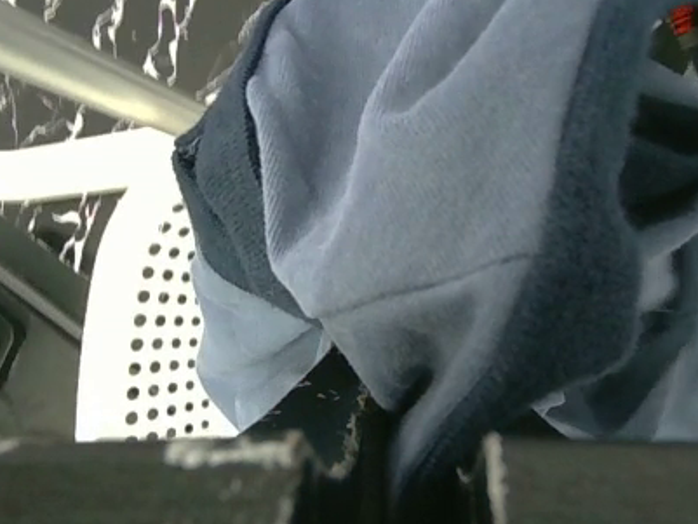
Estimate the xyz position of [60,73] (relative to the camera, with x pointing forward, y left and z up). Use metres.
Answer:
(0.262, 0.107, 0.070)

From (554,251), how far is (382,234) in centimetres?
2.3

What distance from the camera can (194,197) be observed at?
13.8 centimetres

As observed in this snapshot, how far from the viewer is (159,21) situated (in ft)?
1.413

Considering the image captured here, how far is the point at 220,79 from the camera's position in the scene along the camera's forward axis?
41.1 cm

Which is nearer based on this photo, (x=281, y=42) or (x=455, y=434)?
(x=455, y=434)

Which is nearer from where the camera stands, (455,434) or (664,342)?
(455,434)

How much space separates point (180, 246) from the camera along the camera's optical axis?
34.6 centimetres

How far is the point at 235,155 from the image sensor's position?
0.126 meters

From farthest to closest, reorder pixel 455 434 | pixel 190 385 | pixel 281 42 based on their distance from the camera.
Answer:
1. pixel 190 385
2. pixel 281 42
3. pixel 455 434

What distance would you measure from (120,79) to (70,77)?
0.91 inches

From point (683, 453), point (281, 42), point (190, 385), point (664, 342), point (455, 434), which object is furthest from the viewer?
point (190, 385)

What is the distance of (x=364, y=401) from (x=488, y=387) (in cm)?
2.0

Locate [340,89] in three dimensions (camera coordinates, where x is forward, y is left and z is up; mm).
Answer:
(109, 1, 28)

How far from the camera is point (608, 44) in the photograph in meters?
0.083

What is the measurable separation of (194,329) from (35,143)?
0.653 ft

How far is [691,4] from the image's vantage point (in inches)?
4.26

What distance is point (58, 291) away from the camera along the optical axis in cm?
45.6

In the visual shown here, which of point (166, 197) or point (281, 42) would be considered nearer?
point (281, 42)

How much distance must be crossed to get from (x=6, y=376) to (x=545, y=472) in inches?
19.08

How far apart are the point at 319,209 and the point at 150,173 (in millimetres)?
230

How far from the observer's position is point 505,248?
78 millimetres

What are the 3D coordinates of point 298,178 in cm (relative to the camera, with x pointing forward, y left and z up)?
(10.9, 0.8, 1.3)
